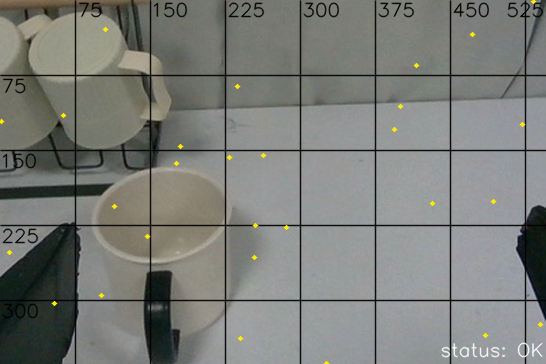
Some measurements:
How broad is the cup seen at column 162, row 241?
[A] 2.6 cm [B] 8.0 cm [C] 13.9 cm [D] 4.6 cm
[B]
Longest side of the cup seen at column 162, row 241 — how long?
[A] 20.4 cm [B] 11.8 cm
[B]
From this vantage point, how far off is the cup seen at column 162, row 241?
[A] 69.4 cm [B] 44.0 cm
[B]
